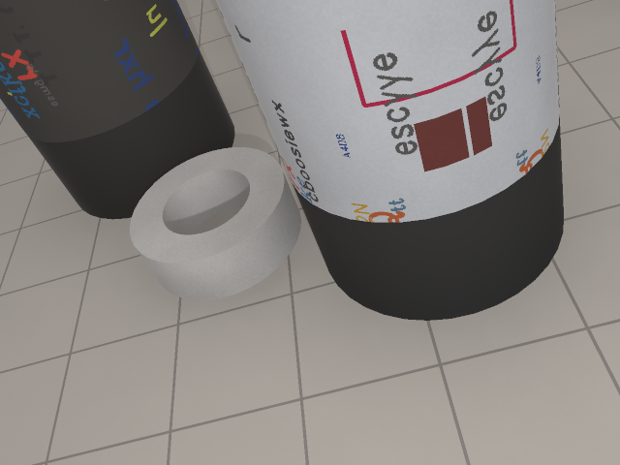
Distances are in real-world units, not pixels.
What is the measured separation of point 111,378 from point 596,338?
14.1 cm

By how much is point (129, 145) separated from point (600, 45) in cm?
18.2

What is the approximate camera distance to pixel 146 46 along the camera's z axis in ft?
0.746

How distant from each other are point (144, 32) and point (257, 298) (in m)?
0.099

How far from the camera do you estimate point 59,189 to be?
29.4 centimetres

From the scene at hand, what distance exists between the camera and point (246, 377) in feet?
0.626

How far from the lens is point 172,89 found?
0.790ft

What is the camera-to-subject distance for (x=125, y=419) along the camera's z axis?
0.193 meters

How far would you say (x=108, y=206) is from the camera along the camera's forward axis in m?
0.260

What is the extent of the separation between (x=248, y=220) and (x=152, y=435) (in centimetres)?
7.0

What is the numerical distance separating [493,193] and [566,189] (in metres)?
0.062

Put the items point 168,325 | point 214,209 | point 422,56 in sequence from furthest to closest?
point 214,209 → point 168,325 → point 422,56

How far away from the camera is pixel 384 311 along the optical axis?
0.626 feet

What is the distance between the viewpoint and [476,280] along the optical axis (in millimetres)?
174

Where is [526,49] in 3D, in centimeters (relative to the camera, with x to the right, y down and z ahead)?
(4.6, -3.8, 13.8)

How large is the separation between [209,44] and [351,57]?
0.795ft

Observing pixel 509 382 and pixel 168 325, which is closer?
pixel 509 382

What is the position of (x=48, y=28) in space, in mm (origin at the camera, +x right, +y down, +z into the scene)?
(-82, -64, 208)

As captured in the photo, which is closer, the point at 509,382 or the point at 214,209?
the point at 509,382

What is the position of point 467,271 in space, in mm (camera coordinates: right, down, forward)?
(41, 10, 171)

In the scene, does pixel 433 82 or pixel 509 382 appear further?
pixel 509 382

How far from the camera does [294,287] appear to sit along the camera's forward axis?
8.28 inches

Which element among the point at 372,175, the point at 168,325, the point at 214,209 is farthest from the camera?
the point at 214,209
